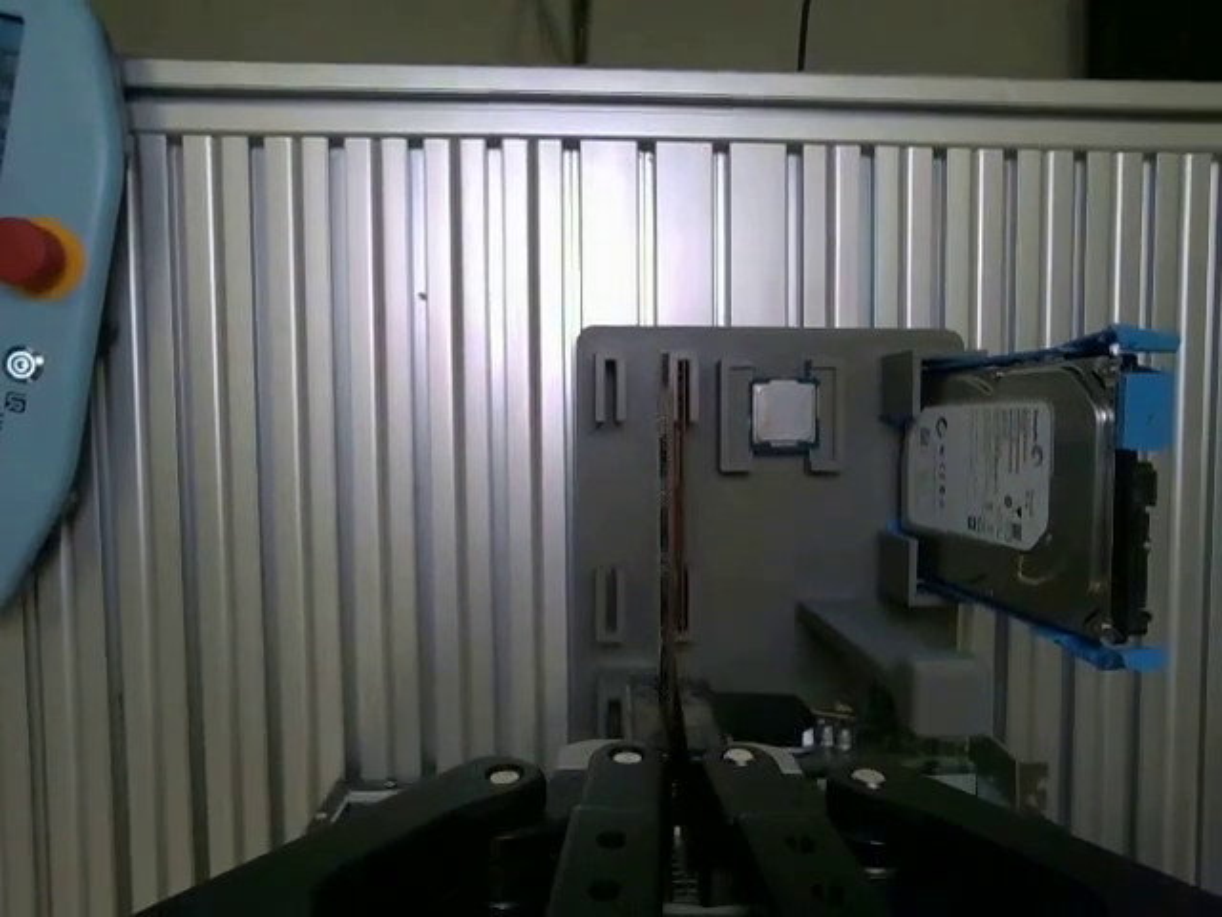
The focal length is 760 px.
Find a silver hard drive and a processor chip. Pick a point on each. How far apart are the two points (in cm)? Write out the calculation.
Silver hard drive: pixel (1012, 497), depth ≈ 29.9 cm
Processor chip: pixel (781, 413), depth ≈ 37.9 cm
Difference across the image ≈ 8.4 cm
Depth difference = 37.9 - 29.9 = 8.0 cm
Distance = √(difference across the image² + depth difference²) = √(8.4² + 8.0²) = 11.6 cm
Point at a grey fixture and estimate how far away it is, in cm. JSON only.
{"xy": [745, 554], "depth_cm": 39.3}
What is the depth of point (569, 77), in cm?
38.0
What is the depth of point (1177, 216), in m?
0.407
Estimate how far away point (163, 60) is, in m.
0.368
